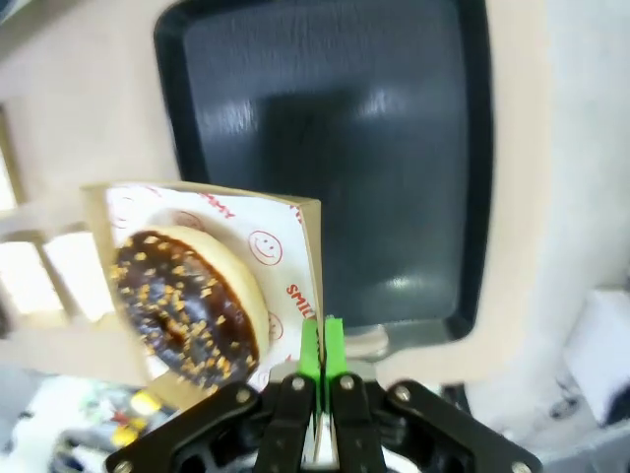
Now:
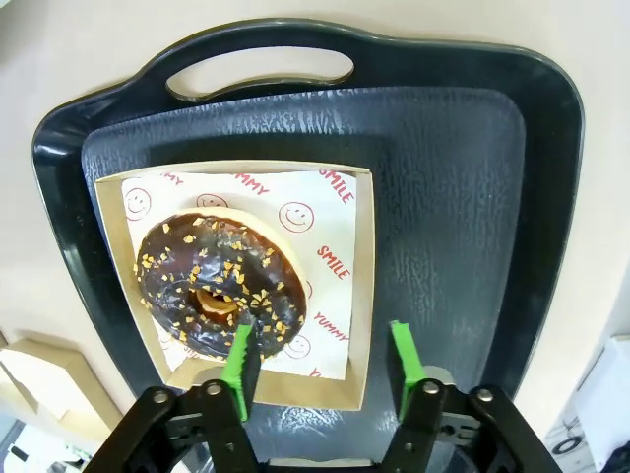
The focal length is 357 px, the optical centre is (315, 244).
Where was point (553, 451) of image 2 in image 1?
[550, 414]
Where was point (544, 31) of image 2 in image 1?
out of view
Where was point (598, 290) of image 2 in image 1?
[532, 117]
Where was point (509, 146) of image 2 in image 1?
[449, 19]
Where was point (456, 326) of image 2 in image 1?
[438, 136]
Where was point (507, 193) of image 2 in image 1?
[453, 45]
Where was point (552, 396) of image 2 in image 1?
[526, 218]
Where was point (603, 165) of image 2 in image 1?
[511, 31]
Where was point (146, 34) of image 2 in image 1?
out of view
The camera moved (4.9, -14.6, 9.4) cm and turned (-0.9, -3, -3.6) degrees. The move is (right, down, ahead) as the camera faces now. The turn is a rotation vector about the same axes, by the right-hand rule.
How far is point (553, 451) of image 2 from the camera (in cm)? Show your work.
Match in image 1: (550, 414)
Lens distortion: too large to triangulate
Depth by eye ≈ 171.3 cm
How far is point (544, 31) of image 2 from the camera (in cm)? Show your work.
Match in image 1: out of view, so can't triangulate
Depth by eye ≈ 12.0 cm
